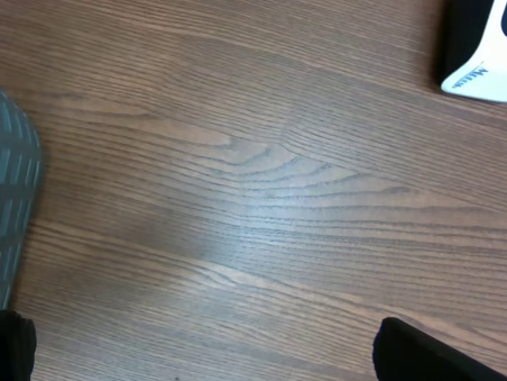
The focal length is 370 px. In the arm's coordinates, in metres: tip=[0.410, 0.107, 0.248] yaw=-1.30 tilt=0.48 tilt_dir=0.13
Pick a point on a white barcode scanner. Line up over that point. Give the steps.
White barcode scanner: at (504, 35)
Going straight down, the gripper lands at: (181, 243)
Error right in the image ≈ 0.262 m
Error up in the image ≈ 0.180 m
Image right, in the arm's axes = (cos(yaw), sin(yaw)) = (cos(-1.30), sin(-1.30)) = (0.267, -0.964)
Image up, in the arm's axes = (-sin(yaw), cos(yaw)) = (0.964, 0.267)
Move = error right × image right + error up × image up = 0.262 × (0.267, -0.964) + 0.180 × (0.964, 0.267) = (0.243, -0.205) m
Goal = tip + move = (0.410, 0.107) + (0.243, -0.205) = (0.653, -0.098) m
Distance to move = √(0.243² + (-0.205)²) = 0.318 m
Already lined up (within 0.02 m)? 0.318 ≥ 0.02, so no
